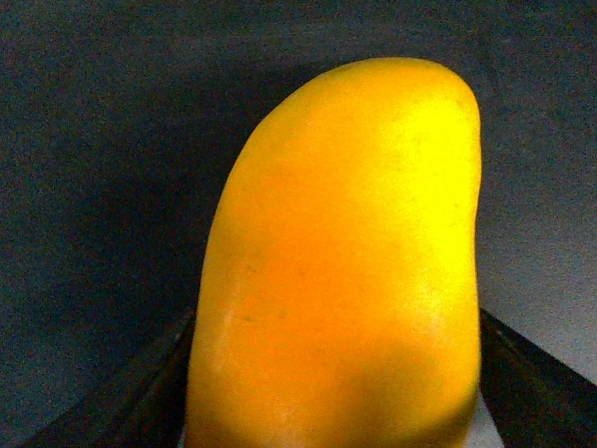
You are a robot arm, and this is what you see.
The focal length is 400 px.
How much distance separates the camera from point 595,397? In m, please.

about 0.068m

quick check: point 178,34 or point 107,387 closer to cam?

point 107,387

camera to point 432,123 longer than camera to point 128,252? Write 1 for yes and 0 for no.

0

How far is point 288,193 from me, looking through this camera? In m, please.

about 0.071m

How far back from the lens is point 383,447? In m, please.

about 0.066m

